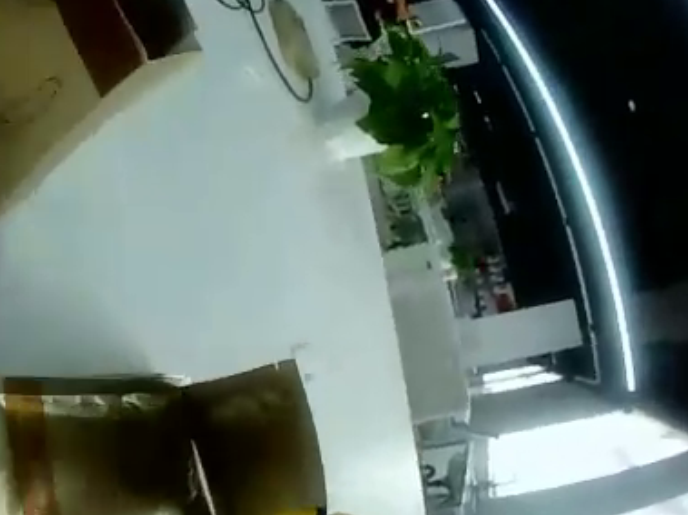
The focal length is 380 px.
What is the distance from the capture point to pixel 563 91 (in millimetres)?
3330

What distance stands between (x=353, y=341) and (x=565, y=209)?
15.619ft

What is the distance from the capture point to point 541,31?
316.3cm

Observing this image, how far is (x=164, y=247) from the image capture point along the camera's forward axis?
29.8 centimetres

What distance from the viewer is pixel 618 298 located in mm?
3152

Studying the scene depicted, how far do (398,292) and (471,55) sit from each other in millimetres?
5348

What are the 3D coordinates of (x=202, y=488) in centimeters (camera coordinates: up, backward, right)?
(-14.7, -20.6, -9.4)

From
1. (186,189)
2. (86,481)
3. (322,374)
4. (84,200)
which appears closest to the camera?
(86,481)

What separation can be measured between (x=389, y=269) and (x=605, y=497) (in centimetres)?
238.5

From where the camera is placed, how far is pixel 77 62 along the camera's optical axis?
0.101 meters

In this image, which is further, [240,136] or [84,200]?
[240,136]

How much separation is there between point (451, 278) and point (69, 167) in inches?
125.89

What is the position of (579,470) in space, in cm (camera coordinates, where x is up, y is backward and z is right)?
(-158.9, -229.3, 190.1)

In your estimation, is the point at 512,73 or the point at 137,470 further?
the point at 512,73

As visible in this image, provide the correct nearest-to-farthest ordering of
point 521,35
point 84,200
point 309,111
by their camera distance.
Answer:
point 84,200
point 309,111
point 521,35

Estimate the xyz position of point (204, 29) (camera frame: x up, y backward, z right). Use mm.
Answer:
(326, -445, -187)

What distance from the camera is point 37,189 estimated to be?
0.187m

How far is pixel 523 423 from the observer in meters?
3.696

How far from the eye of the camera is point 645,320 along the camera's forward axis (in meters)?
3.065

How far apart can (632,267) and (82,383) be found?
4248mm

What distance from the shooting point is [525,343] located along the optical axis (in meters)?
4.750

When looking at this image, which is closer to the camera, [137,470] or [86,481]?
[86,481]

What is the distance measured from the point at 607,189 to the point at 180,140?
4.042 m
